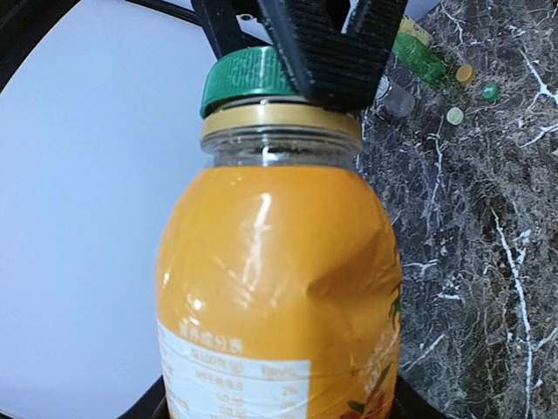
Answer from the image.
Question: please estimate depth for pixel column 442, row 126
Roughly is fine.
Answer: 47 centimeters or so.

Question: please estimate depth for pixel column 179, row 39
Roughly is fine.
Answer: 79 centimeters or so.

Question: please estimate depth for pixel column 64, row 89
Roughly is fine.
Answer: 59 centimeters or so.

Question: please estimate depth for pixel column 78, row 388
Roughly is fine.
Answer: 46 centimeters or so.

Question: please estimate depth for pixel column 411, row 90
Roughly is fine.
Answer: 58 centimeters or so.

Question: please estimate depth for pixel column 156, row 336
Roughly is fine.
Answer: 56 centimeters or so.

